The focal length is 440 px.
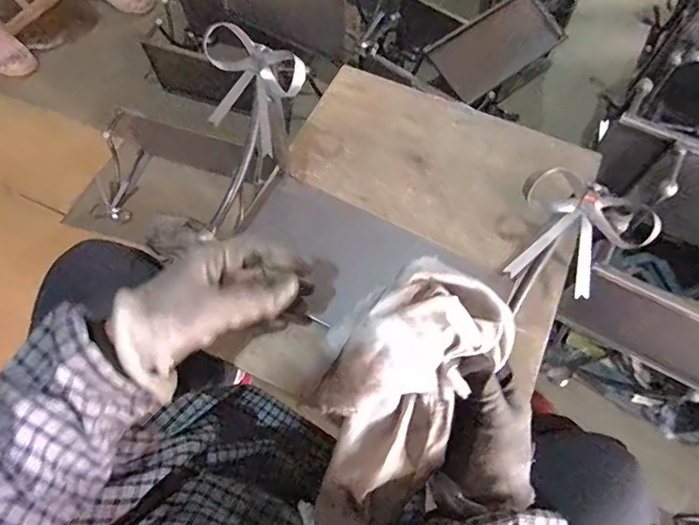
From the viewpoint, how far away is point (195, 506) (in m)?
0.40

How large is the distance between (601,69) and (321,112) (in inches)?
35.85

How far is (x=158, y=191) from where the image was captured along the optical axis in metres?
1.05

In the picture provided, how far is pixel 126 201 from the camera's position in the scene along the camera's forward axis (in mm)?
1015

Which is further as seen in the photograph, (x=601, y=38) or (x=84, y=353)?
(x=601, y=38)

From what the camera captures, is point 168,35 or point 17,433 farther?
point 168,35

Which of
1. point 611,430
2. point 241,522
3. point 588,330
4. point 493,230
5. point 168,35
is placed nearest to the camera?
point 241,522

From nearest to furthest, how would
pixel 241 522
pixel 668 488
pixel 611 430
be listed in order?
pixel 241 522, pixel 668 488, pixel 611 430

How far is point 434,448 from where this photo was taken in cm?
32.2

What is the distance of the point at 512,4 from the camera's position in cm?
100.1

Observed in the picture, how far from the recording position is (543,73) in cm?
118.1

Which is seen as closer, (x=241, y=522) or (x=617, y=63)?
(x=241, y=522)

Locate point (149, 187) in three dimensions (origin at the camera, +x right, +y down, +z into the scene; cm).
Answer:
(-46.8, -17.4, 103.5)

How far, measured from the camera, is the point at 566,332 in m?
0.71

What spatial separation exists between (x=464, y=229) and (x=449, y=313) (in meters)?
0.27

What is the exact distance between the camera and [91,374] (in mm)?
290

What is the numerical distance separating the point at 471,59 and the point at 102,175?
0.85m

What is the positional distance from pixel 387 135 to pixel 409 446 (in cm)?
41.1

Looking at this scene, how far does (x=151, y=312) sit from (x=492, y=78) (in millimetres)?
909

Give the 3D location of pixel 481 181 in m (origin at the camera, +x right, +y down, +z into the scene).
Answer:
(0.170, -0.103, 0.567)

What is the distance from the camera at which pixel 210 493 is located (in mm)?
419

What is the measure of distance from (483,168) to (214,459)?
0.47 m

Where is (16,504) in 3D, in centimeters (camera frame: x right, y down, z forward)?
(-21.7, 15.8, 28.6)
